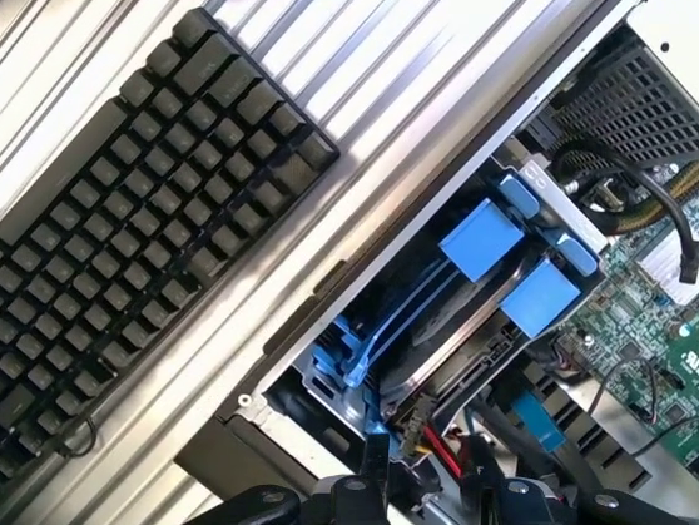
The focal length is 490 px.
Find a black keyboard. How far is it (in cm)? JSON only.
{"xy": [176, 181], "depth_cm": 29.6}
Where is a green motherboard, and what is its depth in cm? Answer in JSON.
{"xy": [631, 320], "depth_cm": 32.8}
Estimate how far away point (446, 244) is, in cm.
18.3
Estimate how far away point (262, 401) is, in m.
0.180
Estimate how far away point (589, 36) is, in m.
0.159
